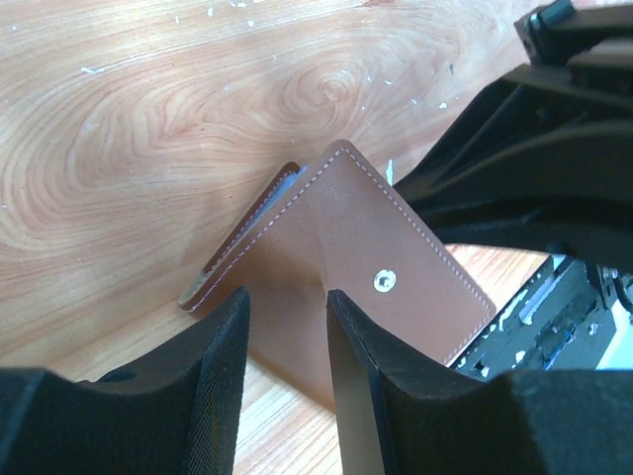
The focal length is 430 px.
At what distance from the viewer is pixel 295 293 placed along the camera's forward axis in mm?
155

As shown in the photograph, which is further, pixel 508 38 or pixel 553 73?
pixel 508 38

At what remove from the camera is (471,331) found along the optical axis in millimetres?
183

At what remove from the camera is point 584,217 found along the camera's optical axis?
130mm

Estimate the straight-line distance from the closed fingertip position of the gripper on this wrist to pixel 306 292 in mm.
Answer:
10

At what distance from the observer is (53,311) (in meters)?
0.125

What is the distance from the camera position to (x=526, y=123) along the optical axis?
0.160 meters

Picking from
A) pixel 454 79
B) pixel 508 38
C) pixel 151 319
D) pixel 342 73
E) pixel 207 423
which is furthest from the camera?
pixel 508 38

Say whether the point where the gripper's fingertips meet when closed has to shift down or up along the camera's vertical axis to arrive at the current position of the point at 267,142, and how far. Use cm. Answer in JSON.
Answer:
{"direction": "up", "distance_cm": 5.9}

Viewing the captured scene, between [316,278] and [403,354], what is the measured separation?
0.069 m

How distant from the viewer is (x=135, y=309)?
5.54 inches

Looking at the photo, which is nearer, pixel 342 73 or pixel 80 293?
pixel 80 293

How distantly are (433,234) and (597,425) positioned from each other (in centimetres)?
13.4

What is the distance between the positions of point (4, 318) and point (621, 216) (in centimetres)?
17.6

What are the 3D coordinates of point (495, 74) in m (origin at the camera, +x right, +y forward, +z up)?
(0.117, 0.290, 0.107)

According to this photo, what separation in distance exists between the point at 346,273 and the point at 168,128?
8.3 cm

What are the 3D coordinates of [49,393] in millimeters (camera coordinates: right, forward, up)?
(-21, 32, -12)

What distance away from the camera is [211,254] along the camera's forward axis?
0.159 meters

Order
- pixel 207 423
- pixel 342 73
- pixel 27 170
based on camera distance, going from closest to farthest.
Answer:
pixel 207 423
pixel 27 170
pixel 342 73

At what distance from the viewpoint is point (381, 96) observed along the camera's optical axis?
220 mm

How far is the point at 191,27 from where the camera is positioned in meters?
0.156

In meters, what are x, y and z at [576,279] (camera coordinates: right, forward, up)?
(0.213, 0.364, -0.035)

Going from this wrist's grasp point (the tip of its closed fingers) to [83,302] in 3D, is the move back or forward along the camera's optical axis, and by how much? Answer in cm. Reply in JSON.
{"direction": "back", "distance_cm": 1.8}

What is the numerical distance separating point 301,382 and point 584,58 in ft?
0.465

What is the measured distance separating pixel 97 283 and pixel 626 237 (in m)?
0.156

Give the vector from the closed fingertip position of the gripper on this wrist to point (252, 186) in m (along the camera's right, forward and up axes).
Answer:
(-0.015, 0.022, 0.041)

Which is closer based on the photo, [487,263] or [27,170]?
[27,170]
